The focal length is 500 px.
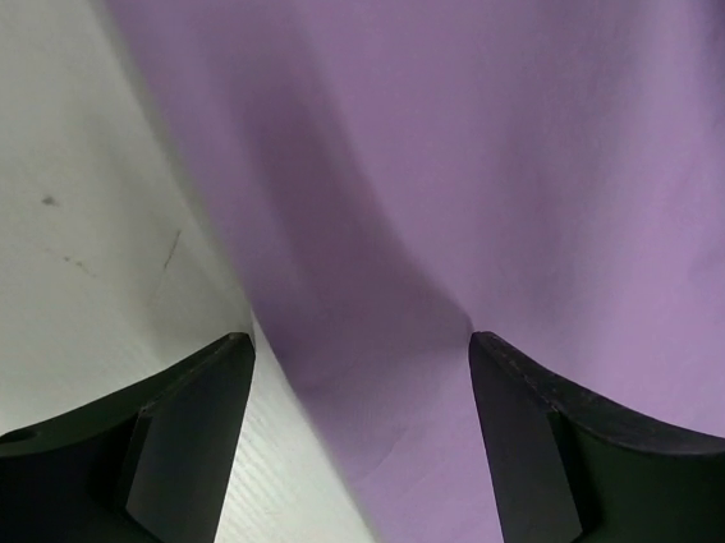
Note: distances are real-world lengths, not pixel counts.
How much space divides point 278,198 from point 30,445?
0.085 metres

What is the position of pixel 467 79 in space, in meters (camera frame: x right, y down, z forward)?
(0.028, -0.052, 0.135)

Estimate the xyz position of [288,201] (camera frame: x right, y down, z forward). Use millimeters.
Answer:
(-20, -19, 137)

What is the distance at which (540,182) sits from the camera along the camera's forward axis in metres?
0.149

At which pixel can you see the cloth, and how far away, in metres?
(501, 189), 0.148 metres

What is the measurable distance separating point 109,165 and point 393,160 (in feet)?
0.239

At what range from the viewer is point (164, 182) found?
0.427 feet

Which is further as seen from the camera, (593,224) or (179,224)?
(593,224)

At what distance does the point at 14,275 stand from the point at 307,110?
0.086 m

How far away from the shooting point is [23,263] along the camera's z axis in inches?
5.11

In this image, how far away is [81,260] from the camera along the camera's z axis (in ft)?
0.434

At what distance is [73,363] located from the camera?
14.0 centimetres

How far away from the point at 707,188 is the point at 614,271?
4.0cm

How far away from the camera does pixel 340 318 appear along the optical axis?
151 millimetres

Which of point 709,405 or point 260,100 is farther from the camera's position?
point 709,405

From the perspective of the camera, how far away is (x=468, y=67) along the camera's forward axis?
13.5 cm

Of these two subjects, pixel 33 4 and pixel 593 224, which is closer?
pixel 33 4

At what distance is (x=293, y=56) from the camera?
126mm
